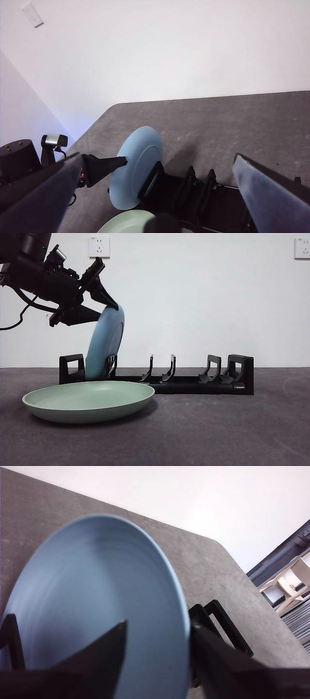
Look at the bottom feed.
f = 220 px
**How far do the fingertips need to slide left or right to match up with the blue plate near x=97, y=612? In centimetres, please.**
It comes to 5.6 centimetres left.

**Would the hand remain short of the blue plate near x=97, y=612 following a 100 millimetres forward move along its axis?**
No.

